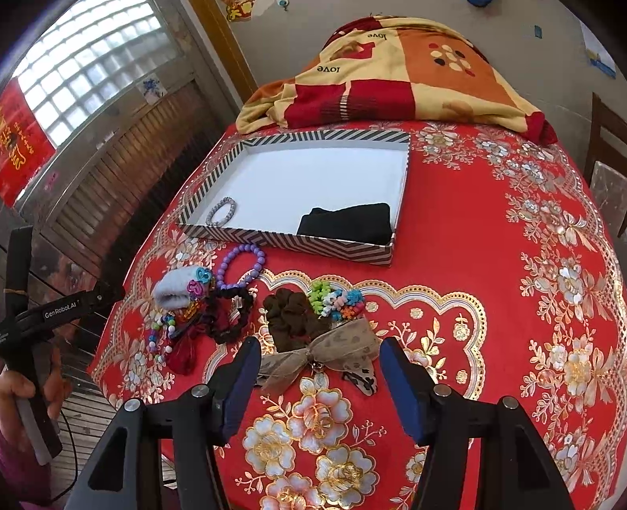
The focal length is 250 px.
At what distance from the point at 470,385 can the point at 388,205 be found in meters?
0.20

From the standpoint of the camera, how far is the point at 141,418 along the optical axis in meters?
0.05

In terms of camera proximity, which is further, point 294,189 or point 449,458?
point 294,189

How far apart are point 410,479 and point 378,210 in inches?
10.27

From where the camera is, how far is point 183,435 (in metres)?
0.05

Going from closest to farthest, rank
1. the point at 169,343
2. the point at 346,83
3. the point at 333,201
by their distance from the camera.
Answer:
1. the point at 169,343
2. the point at 333,201
3. the point at 346,83

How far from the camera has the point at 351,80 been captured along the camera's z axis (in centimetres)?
44.0

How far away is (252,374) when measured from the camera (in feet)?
0.31

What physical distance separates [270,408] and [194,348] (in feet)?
0.41

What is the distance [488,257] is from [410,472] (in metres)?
0.23

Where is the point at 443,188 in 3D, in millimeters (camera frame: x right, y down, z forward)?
(175, -95, 293)

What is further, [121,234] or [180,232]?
[121,234]

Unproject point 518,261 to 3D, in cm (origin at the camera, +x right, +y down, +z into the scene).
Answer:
(23.1, 0.0, 20.6)

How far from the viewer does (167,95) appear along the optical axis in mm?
497

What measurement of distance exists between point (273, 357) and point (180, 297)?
16.1 centimetres

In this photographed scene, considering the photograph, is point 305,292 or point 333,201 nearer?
point 305,292

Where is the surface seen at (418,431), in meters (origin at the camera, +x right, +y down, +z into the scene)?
(0.033, 0.055, 0.057)

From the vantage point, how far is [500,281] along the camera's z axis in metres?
0.20

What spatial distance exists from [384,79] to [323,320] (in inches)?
19.47

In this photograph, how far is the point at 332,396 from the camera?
0.19 metres

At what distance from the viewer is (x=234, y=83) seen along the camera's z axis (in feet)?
2.30

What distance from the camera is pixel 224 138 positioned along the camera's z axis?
60.5 cm

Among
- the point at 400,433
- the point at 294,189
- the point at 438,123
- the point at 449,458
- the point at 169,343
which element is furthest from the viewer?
the point at 438,123
